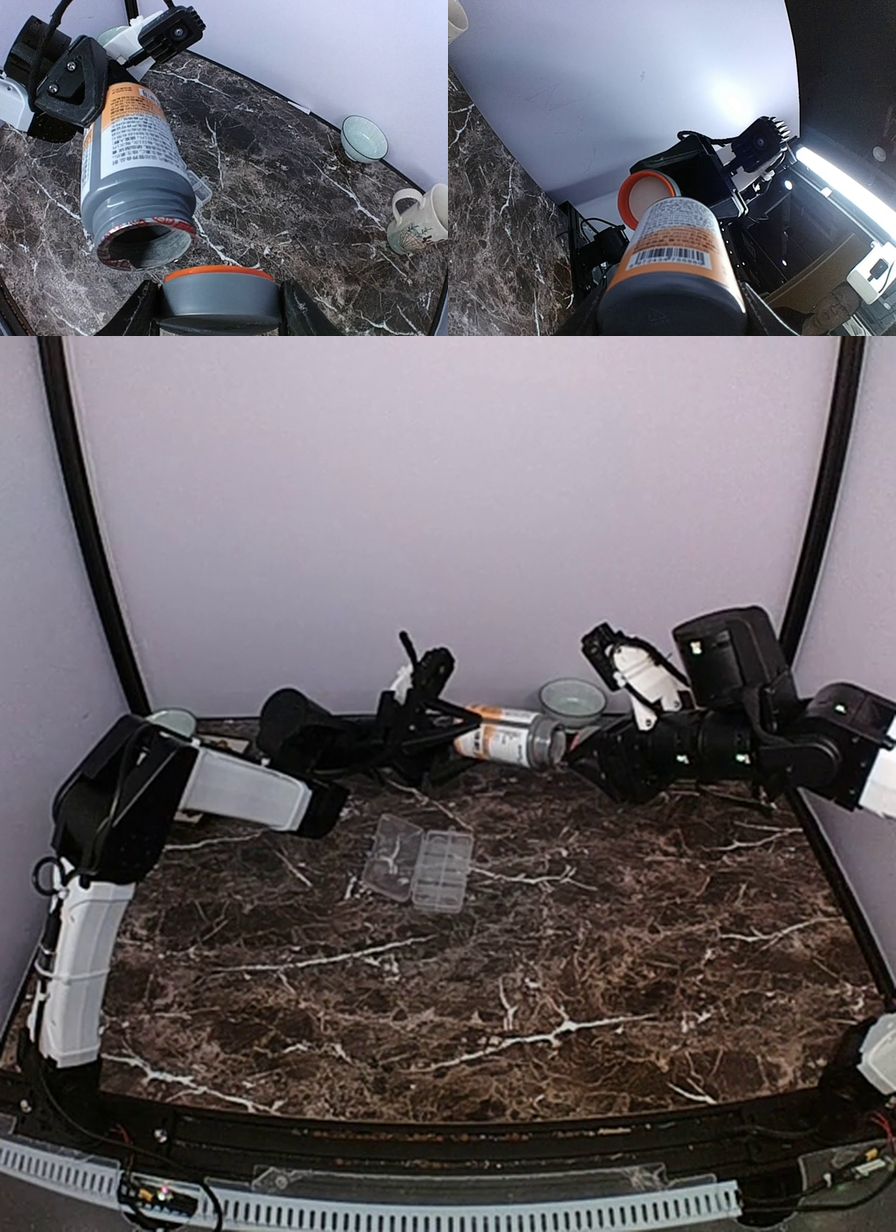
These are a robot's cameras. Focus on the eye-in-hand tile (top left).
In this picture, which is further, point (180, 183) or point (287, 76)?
point (287, 76)

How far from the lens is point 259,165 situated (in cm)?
45.5

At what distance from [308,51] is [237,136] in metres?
0.244

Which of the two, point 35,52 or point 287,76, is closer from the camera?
point 35,52

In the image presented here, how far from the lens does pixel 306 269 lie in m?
0.356

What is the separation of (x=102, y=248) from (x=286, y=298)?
73mm

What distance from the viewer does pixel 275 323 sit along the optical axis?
8.0cm

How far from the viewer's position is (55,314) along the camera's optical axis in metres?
0.278

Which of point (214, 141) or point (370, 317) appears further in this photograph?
point (214, 141)

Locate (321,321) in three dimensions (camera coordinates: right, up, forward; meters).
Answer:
(0.030, -0.047, 0.061)

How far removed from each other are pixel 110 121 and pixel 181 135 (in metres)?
0.379

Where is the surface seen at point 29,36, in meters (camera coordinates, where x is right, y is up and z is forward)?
(-0.192, 0.131, 0.163)

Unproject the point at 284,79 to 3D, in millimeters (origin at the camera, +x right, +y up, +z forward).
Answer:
(148, 215, 552)

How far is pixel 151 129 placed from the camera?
4.25 inches

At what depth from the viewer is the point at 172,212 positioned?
0.284 ft

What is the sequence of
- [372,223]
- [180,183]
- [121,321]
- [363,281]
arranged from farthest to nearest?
1. [372,223]
2. [363,281]
3. [180,183]
4. [121,321]

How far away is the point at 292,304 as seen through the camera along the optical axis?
0.245 ft

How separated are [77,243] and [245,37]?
1.871 feet

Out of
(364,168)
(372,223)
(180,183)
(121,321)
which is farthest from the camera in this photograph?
(364,168)

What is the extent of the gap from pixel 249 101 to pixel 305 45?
18.1 cm

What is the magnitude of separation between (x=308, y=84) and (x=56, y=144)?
58.9 cm

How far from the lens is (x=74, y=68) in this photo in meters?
0.142

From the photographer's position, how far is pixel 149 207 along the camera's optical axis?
83 mm
